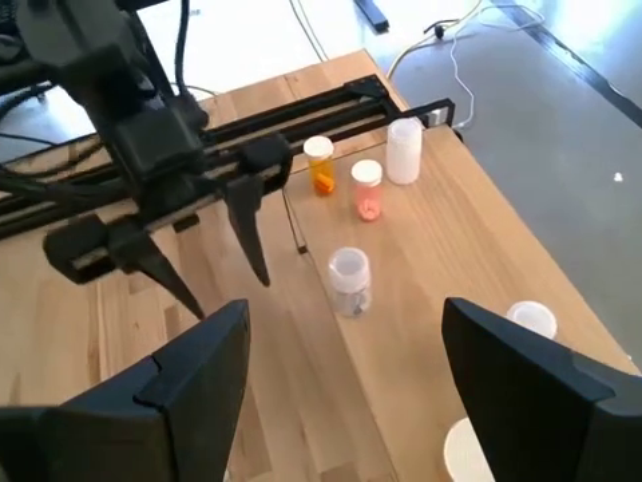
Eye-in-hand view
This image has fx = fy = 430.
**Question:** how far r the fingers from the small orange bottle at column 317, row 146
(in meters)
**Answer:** 0.326 meters, roughly.

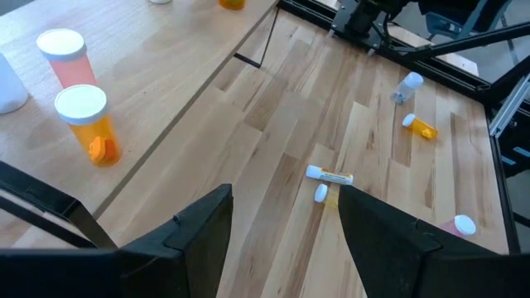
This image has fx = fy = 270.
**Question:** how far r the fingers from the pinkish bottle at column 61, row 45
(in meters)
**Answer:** 0.181 meters, roughly.

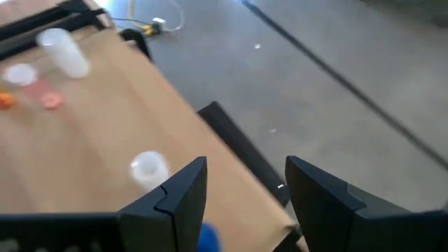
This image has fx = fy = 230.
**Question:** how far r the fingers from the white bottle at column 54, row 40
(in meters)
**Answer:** 0.301 meters, roughly.

